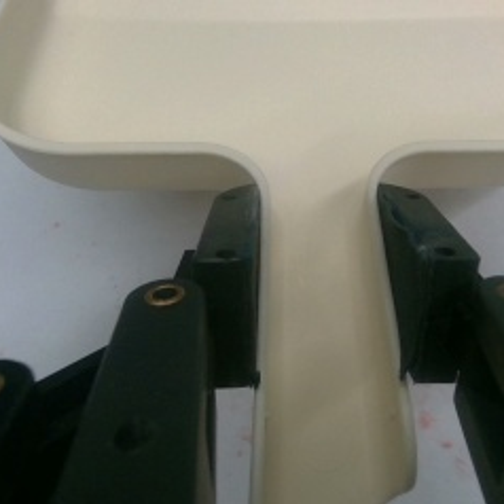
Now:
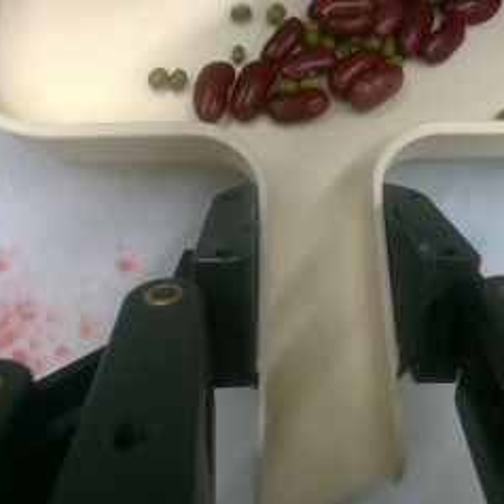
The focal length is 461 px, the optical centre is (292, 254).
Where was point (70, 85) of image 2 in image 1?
hidden
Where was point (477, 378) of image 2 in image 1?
on the gripper
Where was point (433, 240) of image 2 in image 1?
on the gripper
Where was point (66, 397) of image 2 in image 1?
on the gripper
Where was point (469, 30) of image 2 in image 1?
out of view
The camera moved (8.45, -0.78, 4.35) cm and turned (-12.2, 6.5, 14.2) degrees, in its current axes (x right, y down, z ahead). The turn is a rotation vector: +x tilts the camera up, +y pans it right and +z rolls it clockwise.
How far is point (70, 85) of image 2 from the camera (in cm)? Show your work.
Same point in image 1: hidden, so can't triangulate
Estimated depth ≈ 11.3 cm
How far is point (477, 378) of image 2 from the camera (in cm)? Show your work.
Same point in image 1: it moves with the camera, so can't triangulate
Estimated depth ≈ 7.1 cm
